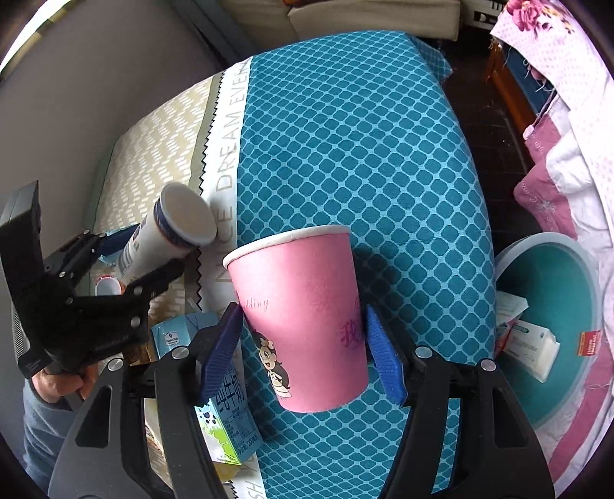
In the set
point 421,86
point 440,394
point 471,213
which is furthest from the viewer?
point 421,86

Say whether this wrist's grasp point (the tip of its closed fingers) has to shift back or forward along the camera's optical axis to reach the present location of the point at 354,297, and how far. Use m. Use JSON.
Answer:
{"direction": "back", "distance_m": 0.023}

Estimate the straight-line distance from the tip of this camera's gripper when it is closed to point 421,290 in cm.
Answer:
7.4

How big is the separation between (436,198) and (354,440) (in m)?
0.180

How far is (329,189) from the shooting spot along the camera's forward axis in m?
0.164

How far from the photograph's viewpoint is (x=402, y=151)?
0.150 m

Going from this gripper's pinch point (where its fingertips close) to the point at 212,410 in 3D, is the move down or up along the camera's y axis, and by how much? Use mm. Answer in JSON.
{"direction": "down", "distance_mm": 75}

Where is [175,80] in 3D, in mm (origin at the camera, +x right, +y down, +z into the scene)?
(-436, -575, 567)

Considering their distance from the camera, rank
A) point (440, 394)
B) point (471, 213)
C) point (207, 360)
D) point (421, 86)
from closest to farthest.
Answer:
point (440, 394), point (207, 360), point (471, 213), point (421, 86)

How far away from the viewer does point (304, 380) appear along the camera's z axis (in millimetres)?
93

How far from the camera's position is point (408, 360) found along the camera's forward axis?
0.230ft

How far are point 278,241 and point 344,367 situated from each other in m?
0.064

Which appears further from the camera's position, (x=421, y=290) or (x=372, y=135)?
(x=372, y=135)

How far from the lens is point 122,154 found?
11.89 inches

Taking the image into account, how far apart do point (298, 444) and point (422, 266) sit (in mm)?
162

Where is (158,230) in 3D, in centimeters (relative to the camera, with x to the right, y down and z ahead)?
(-10.5, -1.3, 14.8)

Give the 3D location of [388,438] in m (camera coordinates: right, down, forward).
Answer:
(0.060, 0.134, 0.118)

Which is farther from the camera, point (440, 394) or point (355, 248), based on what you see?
point (355, 248)

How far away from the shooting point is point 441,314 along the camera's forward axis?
4.93 inches

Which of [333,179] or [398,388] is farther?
[333,179]

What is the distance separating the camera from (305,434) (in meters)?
0.137

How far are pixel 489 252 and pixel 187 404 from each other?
17.5 cm

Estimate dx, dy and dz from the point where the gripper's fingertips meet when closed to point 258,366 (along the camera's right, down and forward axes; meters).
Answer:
(-0.034, 0.052, 0.029)

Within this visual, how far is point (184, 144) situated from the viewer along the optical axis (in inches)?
9.12

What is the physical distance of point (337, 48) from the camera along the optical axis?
188 mm

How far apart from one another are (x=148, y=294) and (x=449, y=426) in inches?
9.13

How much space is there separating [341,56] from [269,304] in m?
0.248
